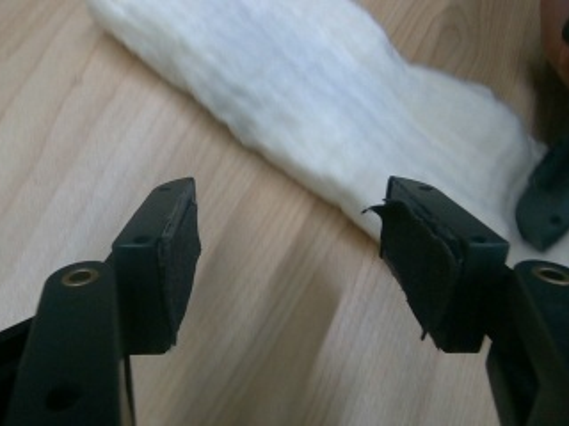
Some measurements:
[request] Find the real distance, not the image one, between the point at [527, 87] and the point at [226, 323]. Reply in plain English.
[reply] Straight-line distance, the point at [527, 87] to the point at [226, 323]: 0.165 metres.
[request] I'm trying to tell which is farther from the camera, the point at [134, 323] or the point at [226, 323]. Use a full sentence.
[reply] Of the point at [134, 323] and the point at [226, 323], the one with the larger depth is the point at [226, 323].
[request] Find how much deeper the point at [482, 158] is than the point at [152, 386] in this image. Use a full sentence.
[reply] Compared with the point at [152, 386], the point at [482, 158] is farther from the lens by 0.036 metres.
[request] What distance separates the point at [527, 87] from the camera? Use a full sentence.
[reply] The z-distance from the camera to the point at [527, 87] is 0.176 metres.
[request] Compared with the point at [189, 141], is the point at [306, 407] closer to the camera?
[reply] yes
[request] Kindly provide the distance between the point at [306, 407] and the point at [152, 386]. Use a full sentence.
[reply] The actual distance between the point at [306, 407] and the point at [152, 386] is close to 0.043 metres.
